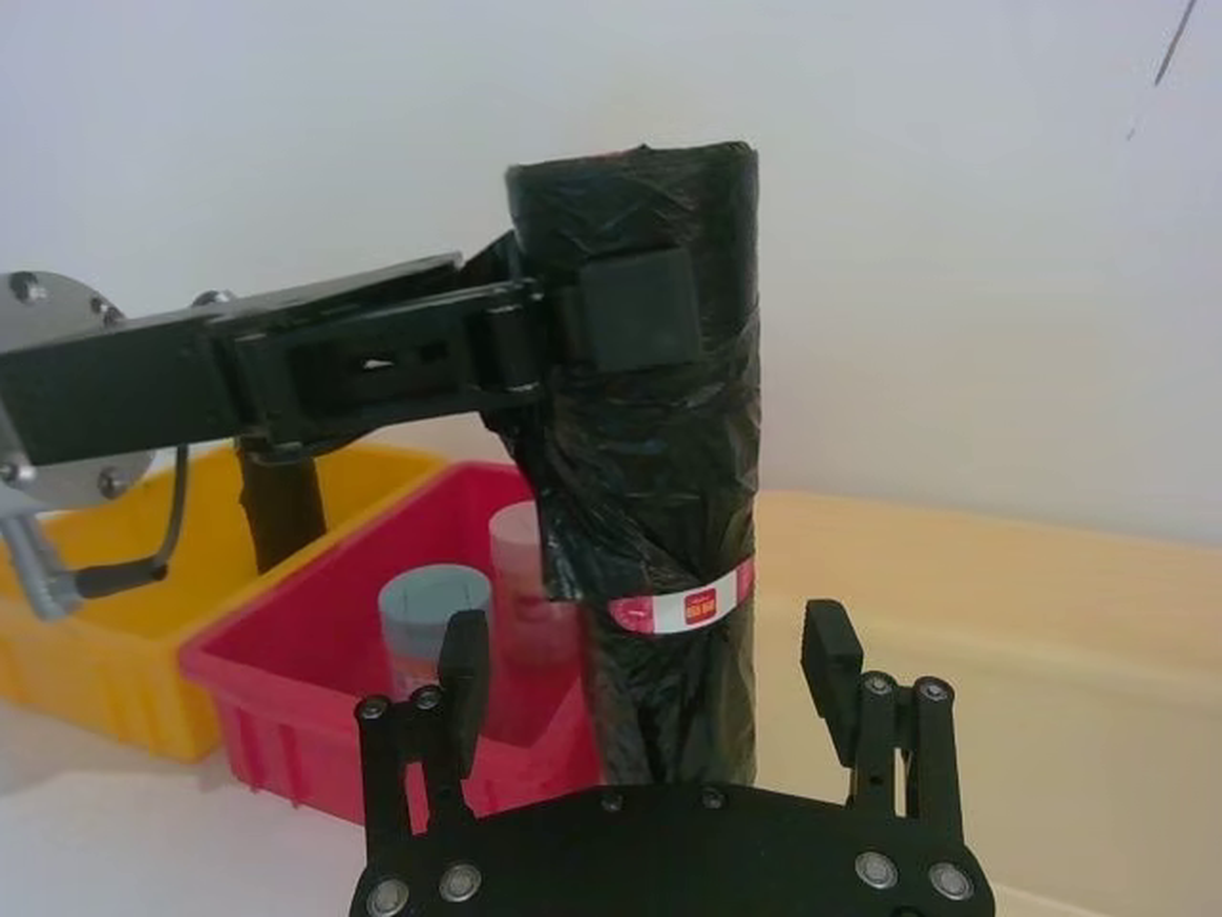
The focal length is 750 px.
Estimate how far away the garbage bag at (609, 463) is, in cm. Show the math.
Real span ≈ 5.2 cm
Edges: (518, 463), (757, 463)
Apparent span = 757 - 518 = 239 px
Distance from the camera = focal length × real span / apparent span = 750 × 5.2 / 239 = 16.3 cm
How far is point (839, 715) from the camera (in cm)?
14.8
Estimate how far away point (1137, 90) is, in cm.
37.9
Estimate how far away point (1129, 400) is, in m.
0.430
